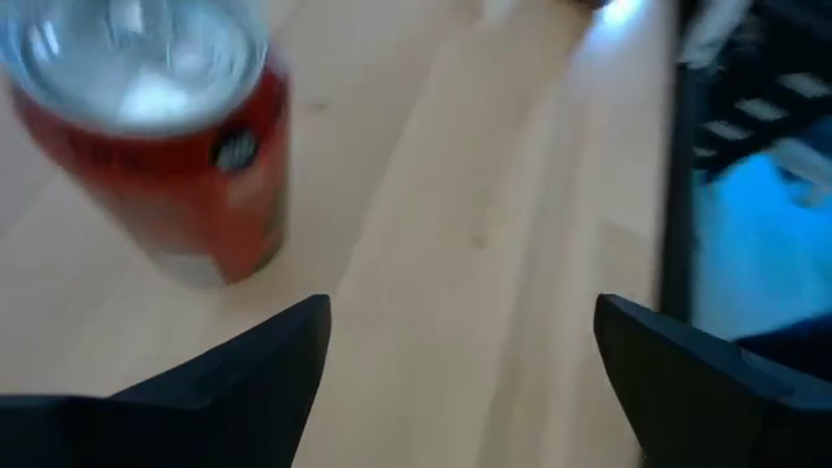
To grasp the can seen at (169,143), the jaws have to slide left.
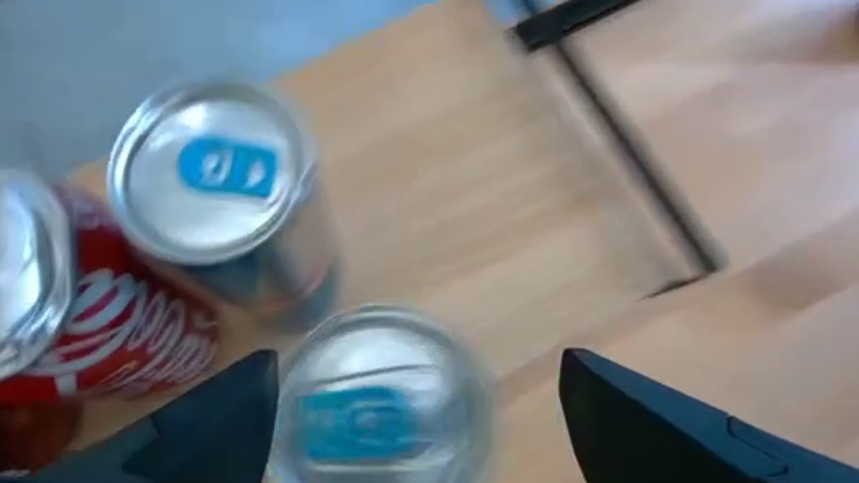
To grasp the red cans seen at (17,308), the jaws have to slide left.
